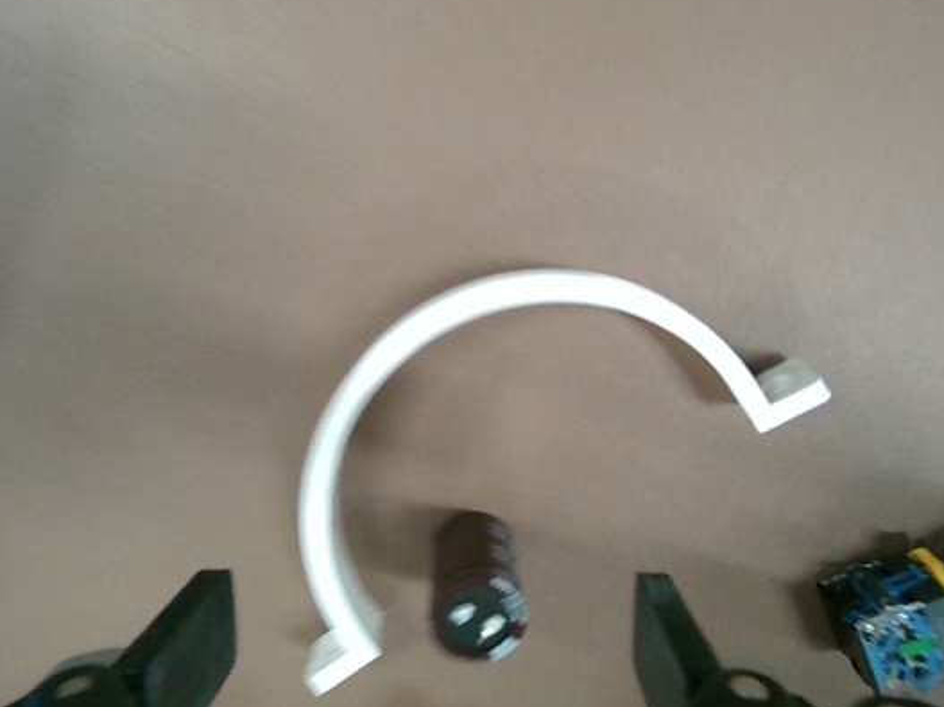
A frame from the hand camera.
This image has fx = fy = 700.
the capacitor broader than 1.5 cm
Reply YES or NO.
YES.

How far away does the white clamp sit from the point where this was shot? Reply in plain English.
It's about 20.7 cm away.

